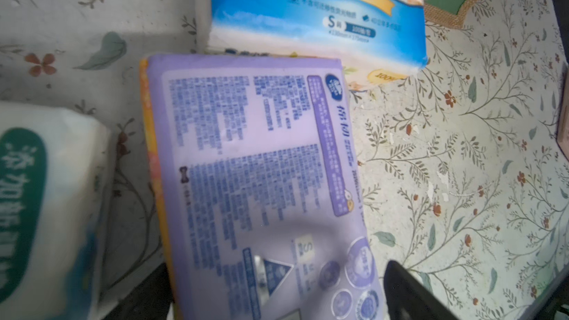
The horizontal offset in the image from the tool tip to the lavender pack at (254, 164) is 0.9 cm to the left.
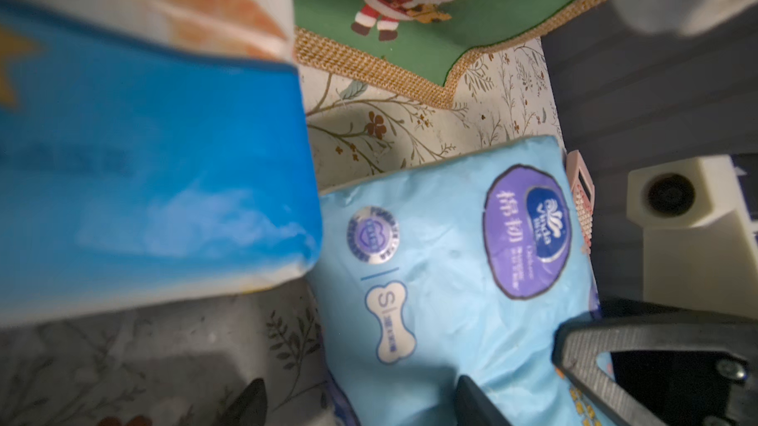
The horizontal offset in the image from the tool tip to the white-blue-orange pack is 2.8 cm to the left.
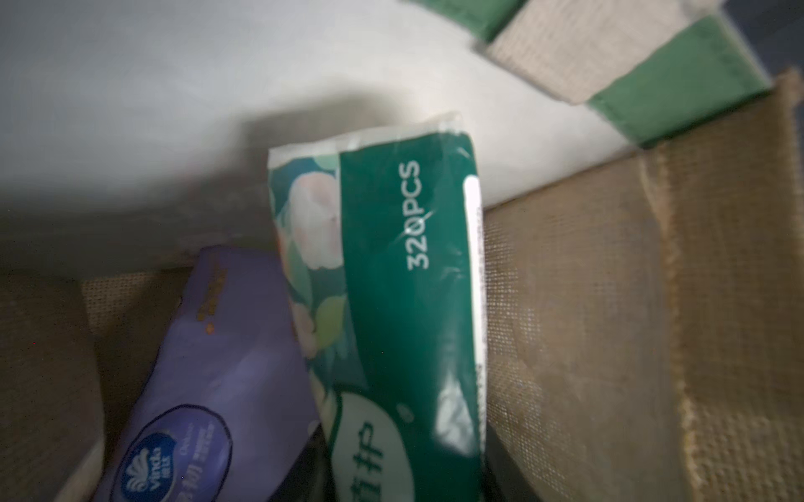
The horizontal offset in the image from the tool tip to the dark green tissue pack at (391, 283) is 0.2 cm to the left.
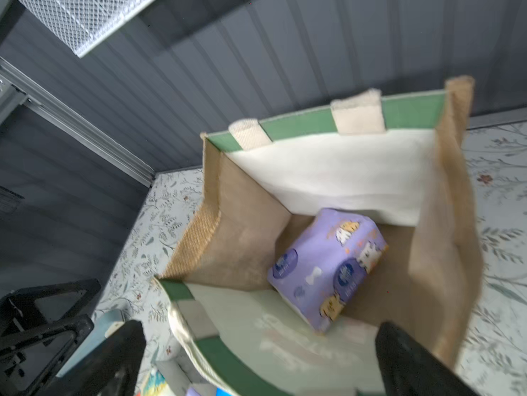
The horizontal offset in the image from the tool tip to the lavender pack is 7.6 cm to the right.
